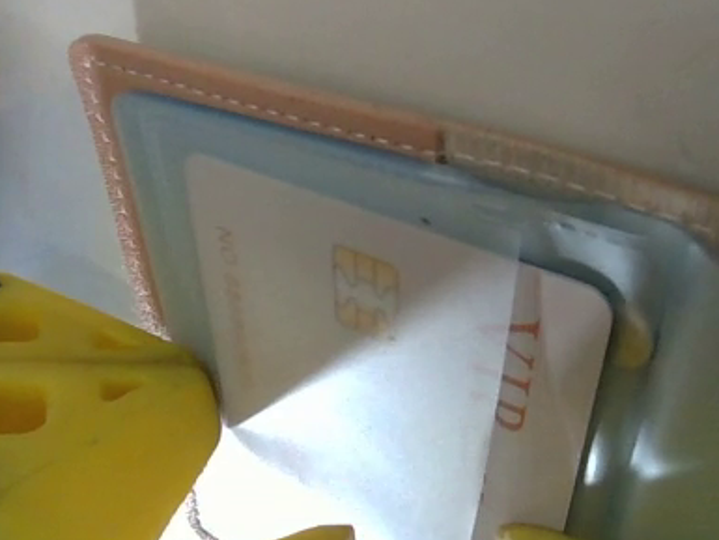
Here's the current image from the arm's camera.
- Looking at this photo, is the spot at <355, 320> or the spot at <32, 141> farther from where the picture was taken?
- Between the spot at <355, 320> and the spot at <32, 141>, the greater distance from the camera belongs to the spot at <32, 141>.
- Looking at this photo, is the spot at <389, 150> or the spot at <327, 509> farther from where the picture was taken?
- Between the spot at <389, 150> and the spot at <327, 509>, the greater distance from the camera belongs to the spot at <327, 509>.
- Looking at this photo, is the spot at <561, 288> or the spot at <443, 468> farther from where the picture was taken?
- Between the spot at <561, 288> and the spot at <443, 468>, the greater distance from the camera belongs to the spot at <443, 468>.
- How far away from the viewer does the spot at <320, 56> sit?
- The estimated depth of the spot at <320, 56> from the camera is 0.082 metres.
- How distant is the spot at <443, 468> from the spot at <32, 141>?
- A string stretched from the spot at <32, 141> to the spot at <443, 468> would measure 0.094 metres.
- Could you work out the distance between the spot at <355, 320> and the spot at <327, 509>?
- distance from the spot at <355, 320> to the spot at <327, 509> is roughly 0.039 metres
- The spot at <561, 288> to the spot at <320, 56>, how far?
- The actual distance between the spot at <561, 288> and the spot at <320, 56> is close to 0.037 metres.
